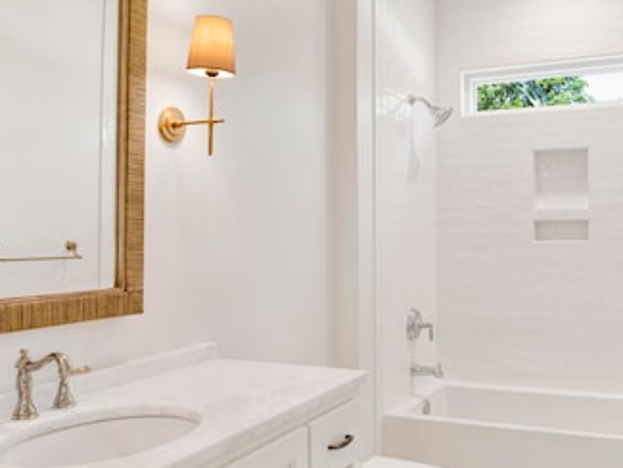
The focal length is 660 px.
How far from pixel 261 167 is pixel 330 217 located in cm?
54

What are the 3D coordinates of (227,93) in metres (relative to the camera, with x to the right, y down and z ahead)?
(-0.27, -0.46, 2.19)

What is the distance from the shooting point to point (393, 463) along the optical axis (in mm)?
2546

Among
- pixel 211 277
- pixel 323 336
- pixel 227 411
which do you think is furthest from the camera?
pixel 323 336

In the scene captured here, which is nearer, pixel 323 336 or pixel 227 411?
pixel 227 411

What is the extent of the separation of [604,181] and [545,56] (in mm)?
755

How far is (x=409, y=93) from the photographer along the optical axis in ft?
11.2

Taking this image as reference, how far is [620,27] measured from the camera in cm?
330

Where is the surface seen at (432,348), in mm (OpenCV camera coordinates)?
(681, 638, 3663)

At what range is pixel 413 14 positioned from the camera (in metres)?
3.45

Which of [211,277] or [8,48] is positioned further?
[211,277]

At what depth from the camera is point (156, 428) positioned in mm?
1560

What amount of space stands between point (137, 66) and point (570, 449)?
2.20m

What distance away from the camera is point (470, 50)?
146 inches

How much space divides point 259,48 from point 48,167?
0.99 m

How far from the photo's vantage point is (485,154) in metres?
3.67

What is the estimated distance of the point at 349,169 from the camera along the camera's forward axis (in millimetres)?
2799

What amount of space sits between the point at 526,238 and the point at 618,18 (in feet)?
4.13

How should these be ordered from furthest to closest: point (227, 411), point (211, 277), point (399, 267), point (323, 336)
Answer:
point (399, 267) > point (323, 336) > point (211, 277) > point (227, 411)

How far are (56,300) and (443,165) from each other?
8.61ft

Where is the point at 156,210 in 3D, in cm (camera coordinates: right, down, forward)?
(-43, -7, 191)

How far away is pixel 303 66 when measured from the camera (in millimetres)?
2626

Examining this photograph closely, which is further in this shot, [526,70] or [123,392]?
[526,70]
